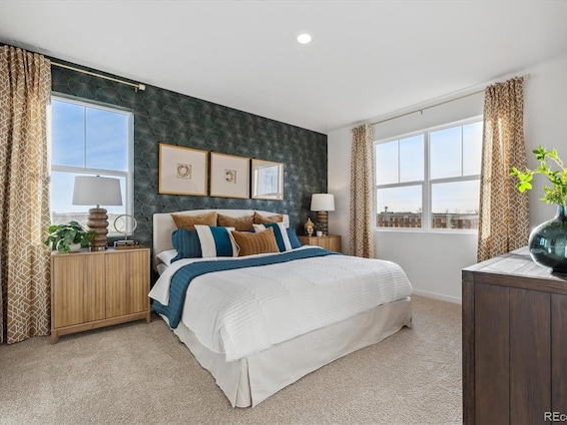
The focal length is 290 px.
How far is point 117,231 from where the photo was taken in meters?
3.19

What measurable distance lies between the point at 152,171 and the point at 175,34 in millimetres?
1549

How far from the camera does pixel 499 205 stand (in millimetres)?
3067

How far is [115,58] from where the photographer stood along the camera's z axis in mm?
2815

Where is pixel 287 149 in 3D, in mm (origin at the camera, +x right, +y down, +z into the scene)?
(79, -1041, 4726)

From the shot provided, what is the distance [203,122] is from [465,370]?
146 inches

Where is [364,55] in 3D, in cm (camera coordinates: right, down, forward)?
(76, -147, 267)

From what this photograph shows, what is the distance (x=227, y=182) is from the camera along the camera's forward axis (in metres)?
4.01

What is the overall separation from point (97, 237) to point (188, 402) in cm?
184

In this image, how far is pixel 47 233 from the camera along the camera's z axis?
271 centimetres

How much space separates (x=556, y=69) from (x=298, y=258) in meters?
3.19

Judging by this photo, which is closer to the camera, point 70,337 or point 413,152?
point 70,337

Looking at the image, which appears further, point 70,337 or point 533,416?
point 70,337

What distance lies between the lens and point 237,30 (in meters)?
2.35

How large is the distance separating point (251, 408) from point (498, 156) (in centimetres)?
342

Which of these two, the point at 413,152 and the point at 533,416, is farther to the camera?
the point at 413,152

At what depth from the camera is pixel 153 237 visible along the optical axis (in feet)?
11.1

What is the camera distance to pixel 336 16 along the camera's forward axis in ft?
7.09

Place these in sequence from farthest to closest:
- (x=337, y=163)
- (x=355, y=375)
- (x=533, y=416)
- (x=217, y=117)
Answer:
1. (x=337, y=163)
2. (x=217, y=117)
3. (x=355, y=375)
4. (x=533, y=416)

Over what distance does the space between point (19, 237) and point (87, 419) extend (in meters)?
1.82

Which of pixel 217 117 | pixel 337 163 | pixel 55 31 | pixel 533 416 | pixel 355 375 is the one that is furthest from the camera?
pixel 337 163

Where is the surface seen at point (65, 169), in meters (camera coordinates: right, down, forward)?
(-2.22, -0.44, 2.99)

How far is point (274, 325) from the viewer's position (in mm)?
1776
